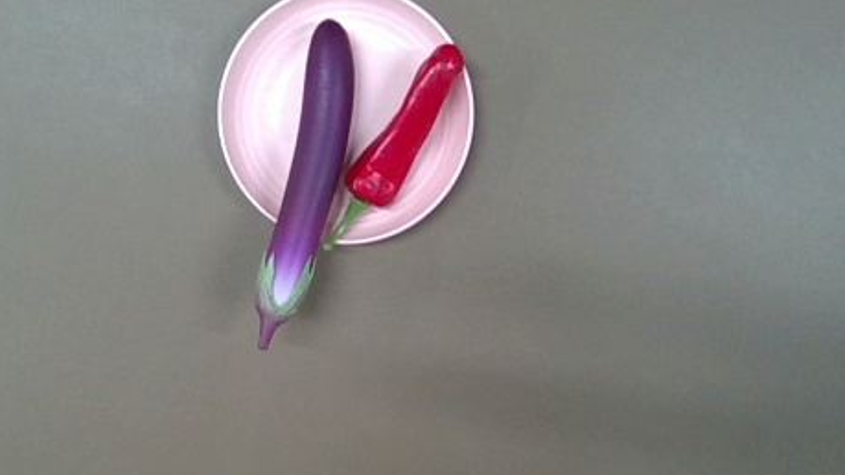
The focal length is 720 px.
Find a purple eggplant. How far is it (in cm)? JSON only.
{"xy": [330, 81], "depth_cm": 52.6}
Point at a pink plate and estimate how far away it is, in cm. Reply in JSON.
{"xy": [394, 34], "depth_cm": 55.5}
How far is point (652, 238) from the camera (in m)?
0.58
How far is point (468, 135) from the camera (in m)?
0.56
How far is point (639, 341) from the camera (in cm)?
59.7
